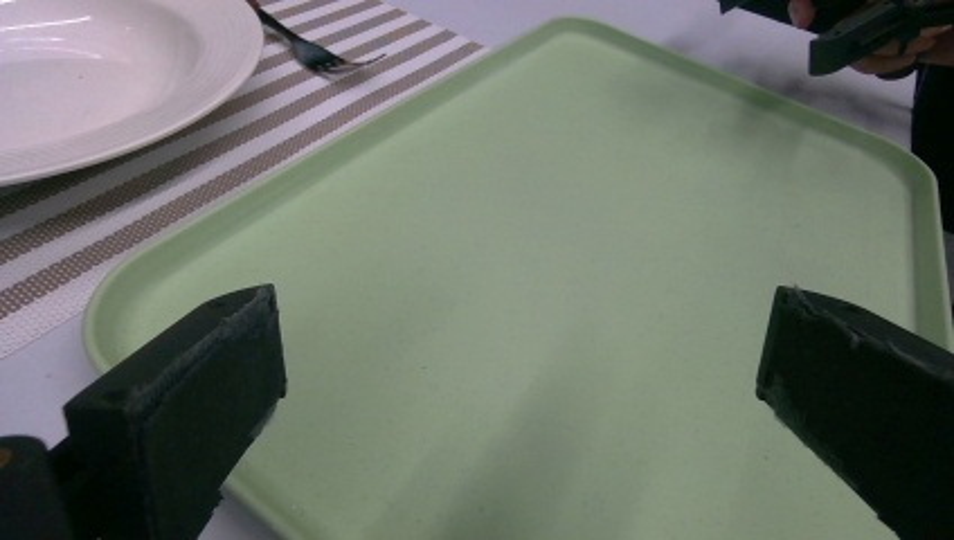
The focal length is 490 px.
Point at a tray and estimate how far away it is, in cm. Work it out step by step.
Location: (586, 246)
Edges: (106, 279), (943, 279)
Size in the image = 943 - 106 = 837 px
True size ≈ 35.4 cm
Distance from the camera = focal length · true size / size in the image = 490 · 35.4 / 837 = 20.7 cm
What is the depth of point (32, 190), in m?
0.195
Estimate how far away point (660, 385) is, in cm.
18.1
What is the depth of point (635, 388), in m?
0.178
